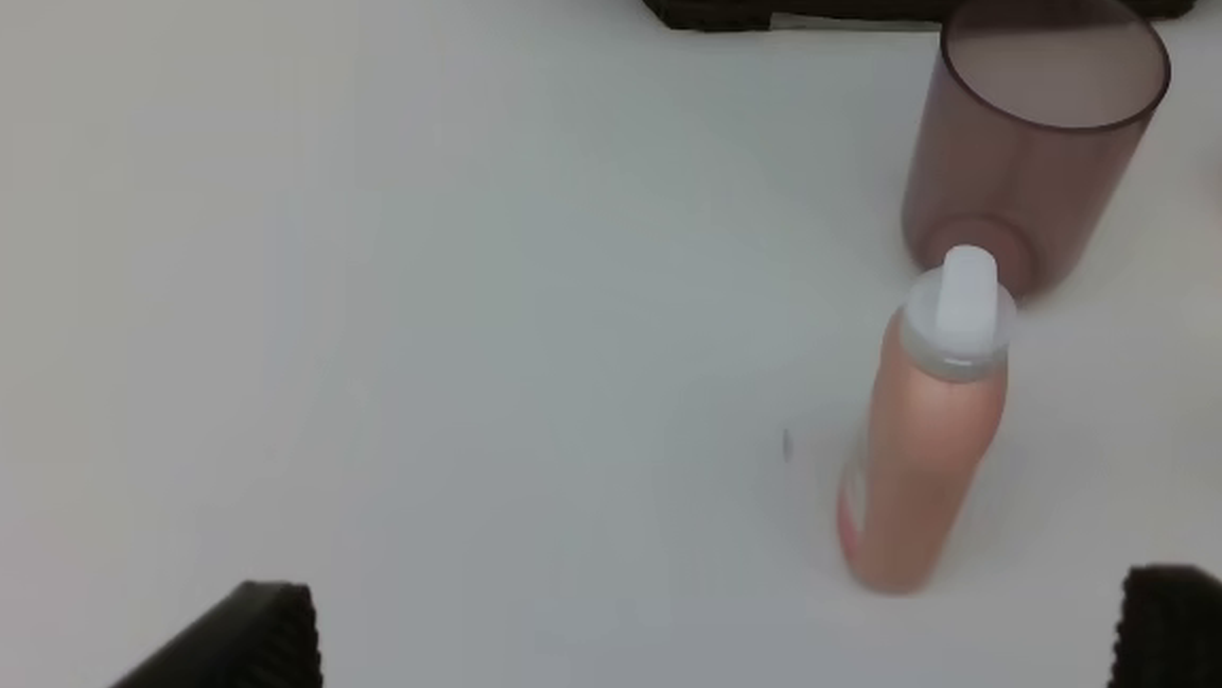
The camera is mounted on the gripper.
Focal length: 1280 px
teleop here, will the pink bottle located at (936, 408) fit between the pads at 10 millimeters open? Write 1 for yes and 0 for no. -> 0
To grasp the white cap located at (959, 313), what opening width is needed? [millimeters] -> 24 millimeters
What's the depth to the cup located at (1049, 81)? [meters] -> 0.407 meters
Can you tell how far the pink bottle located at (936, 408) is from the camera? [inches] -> 12.9 inches
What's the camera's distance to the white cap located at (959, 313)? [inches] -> 12.6 inches
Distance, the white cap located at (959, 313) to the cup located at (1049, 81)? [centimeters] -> 12.2 centimeters
